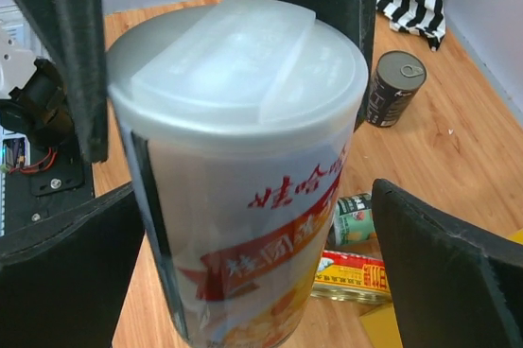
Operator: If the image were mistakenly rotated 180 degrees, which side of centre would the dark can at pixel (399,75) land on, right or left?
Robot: Left.
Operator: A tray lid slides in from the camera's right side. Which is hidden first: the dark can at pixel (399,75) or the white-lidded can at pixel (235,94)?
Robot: The dark can.
